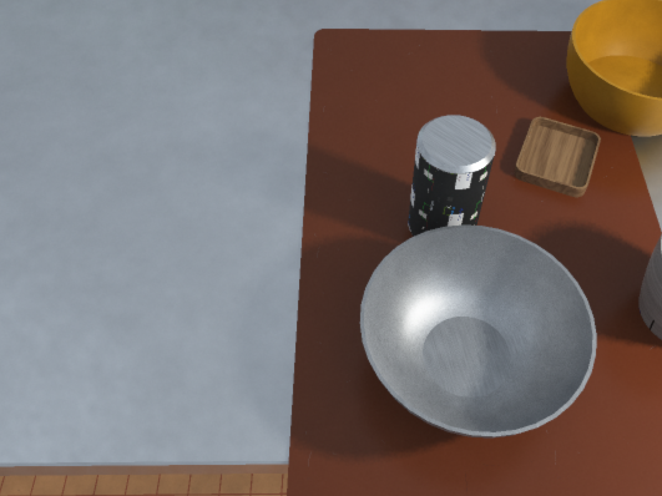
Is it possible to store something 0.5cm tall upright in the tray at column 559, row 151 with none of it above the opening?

yes

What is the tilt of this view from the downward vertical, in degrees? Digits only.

34

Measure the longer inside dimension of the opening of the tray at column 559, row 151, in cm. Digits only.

8.1

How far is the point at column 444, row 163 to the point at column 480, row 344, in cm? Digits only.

16.0

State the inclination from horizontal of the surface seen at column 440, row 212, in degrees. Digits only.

90

